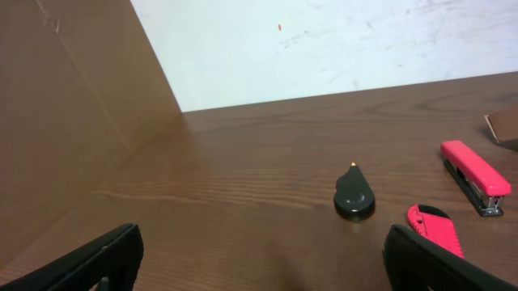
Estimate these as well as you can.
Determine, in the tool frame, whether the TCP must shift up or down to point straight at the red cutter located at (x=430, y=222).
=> down
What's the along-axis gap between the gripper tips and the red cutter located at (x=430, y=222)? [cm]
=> 12.7 cm
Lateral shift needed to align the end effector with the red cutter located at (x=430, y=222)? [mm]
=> right: 168 mm
